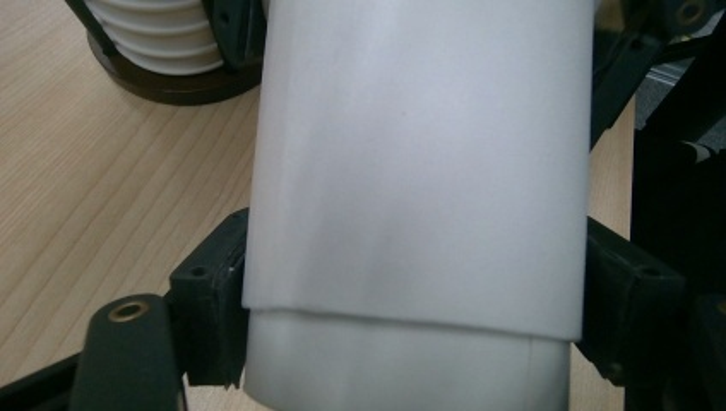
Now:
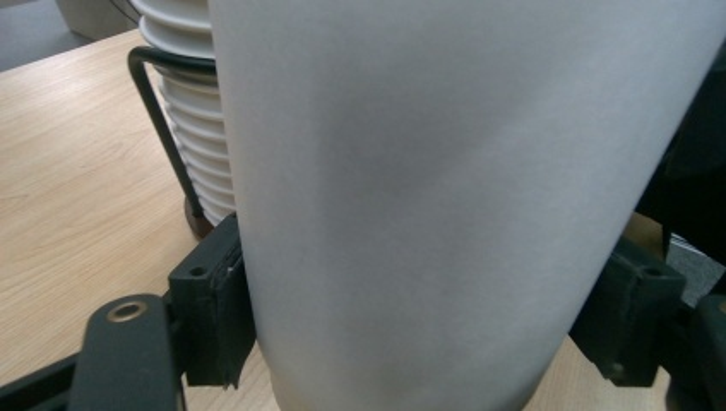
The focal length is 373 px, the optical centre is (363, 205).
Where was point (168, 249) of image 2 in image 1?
[86, 99]
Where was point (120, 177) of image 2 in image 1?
out of view
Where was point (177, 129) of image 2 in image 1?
out of view
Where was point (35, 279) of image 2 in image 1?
out of view
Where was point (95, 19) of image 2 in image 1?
out of view
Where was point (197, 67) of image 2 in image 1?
out of view
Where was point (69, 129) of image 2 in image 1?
out of view
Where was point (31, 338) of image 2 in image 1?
out of view
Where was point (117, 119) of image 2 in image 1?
out of view
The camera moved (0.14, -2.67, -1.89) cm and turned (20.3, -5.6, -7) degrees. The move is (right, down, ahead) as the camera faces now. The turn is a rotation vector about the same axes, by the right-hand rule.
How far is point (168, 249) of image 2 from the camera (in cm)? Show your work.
Same point in image 1: (86, 99)
Lens distortion: small
Without the rotation = (86, 99) rotated by (-20.3, 5.6, 7) degrees = (156, 209)
Disparity in y = 209 - 249 = -40 px
Pixels from centre = 209 - 205 = 4 px
Depth = (focal length · move down - pixels from centre · move ahead) / disparity = (373 · (-2.67) - 4 · (-1.89)) / (-40) = (-995.91 - (-7.56)) / (-40) = -988.35 / (-40) = 24.7 cm
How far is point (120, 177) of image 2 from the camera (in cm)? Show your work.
Same point in image 1: out of view, so can't triangulate
Estimated depth ≈ 28.1 cm
